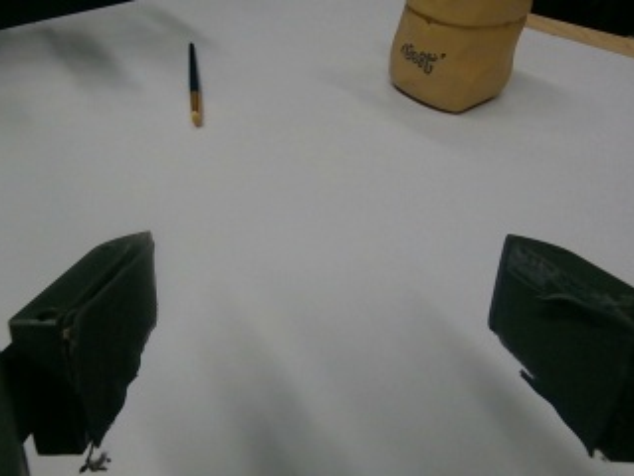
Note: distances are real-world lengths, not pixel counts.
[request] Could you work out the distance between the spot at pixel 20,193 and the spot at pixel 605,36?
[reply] My estimate is 544 millimeters.
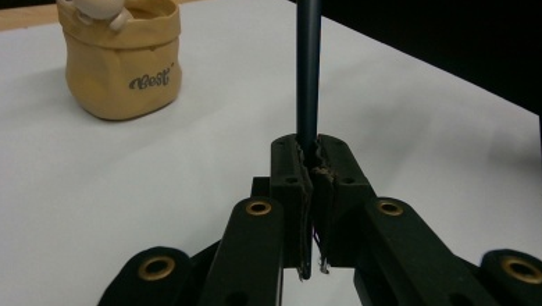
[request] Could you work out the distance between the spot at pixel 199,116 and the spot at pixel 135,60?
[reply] My estimate is 69 millimeters.
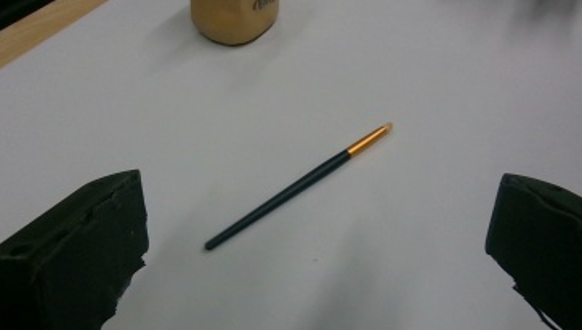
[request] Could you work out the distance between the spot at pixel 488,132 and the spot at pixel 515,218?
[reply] My estimate is 199 millimeters.
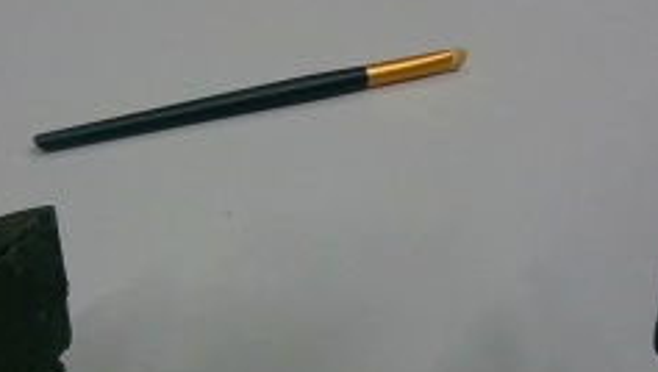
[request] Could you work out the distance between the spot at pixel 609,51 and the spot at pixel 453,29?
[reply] My estimate is 65 millimeters.
